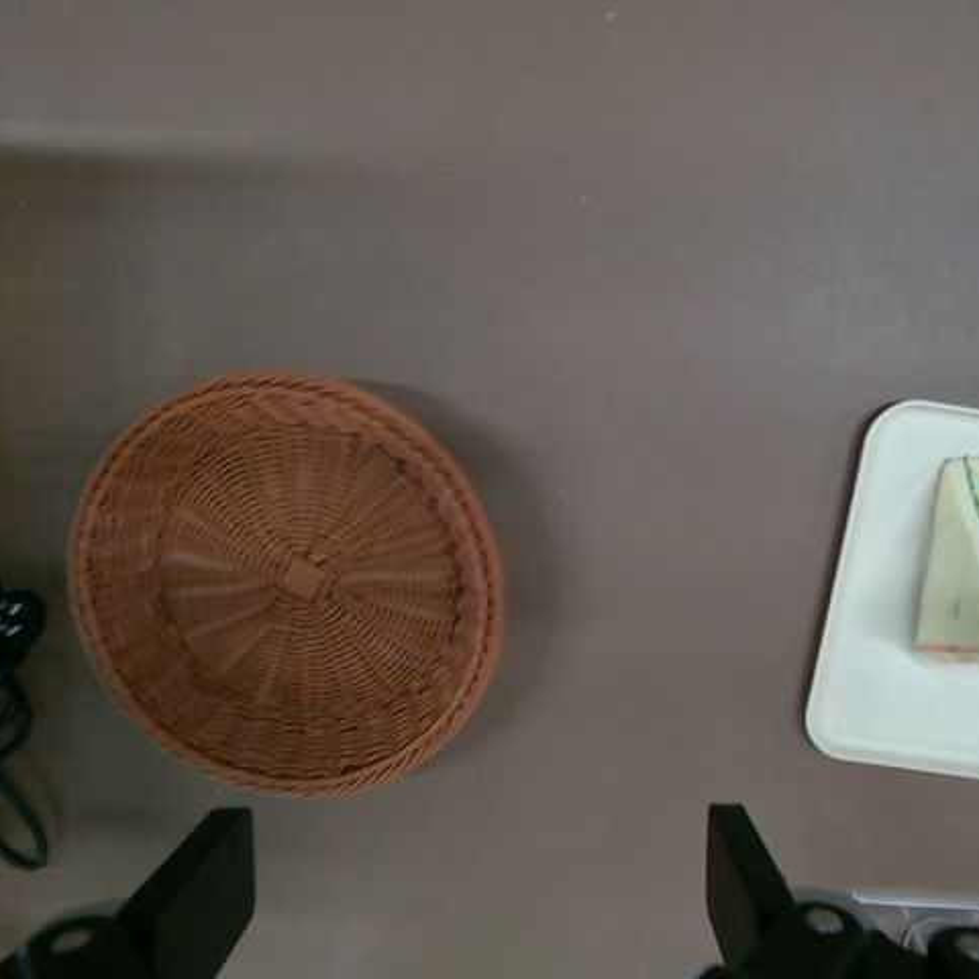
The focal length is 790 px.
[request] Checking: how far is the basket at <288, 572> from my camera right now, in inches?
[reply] 21.9 in
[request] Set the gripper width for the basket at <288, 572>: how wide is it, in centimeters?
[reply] 29.1 cm
